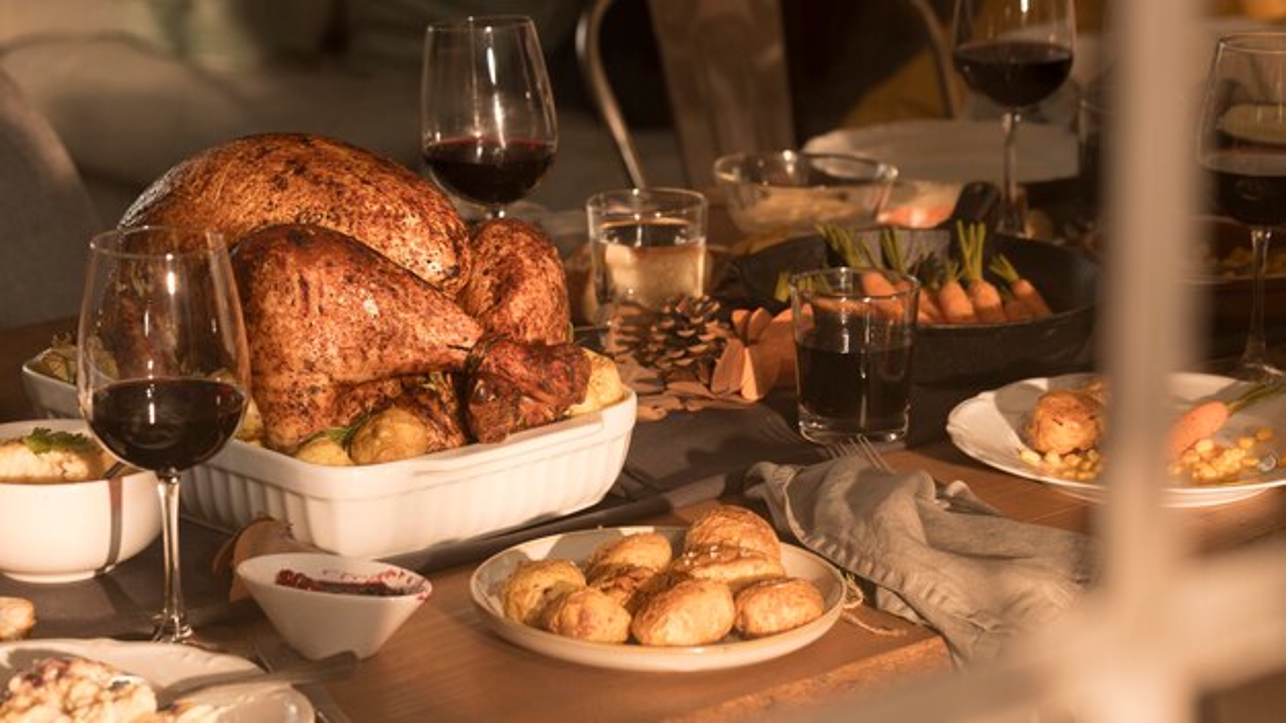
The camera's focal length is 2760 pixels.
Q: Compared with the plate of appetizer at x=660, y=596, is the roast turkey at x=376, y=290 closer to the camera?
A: nope
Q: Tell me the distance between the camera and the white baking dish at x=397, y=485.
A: I'd say 1.59 meters.
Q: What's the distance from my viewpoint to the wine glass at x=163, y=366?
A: The depth is 1.45 meters.
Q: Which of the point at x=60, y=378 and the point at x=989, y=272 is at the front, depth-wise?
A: It's the point at x=60, y=378.
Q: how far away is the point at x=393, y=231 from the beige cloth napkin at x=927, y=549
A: Around 0.42 meters, point to point.
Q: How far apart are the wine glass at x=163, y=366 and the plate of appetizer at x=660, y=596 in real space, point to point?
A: Straight line: 0.29 meters.
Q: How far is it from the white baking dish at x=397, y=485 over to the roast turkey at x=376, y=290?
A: Roughly 0.13 meters in a straight line.
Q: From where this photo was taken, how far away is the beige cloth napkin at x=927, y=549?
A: Roughly 1.56 meters from the viewpoint.
